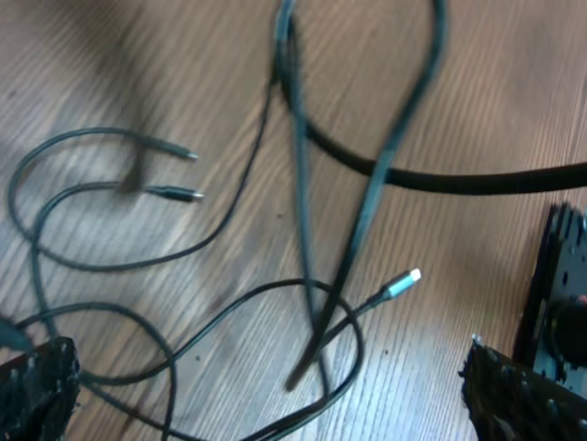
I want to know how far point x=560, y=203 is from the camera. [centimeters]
Roughly 50.0 centimeters from the viewpoint.
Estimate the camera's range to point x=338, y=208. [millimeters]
Estimated at 372 millimeters.
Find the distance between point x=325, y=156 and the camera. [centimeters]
It's about 37.5 centimeters away.
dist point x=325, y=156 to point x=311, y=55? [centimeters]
About 10.1 centimeters.
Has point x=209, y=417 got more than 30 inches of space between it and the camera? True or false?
false
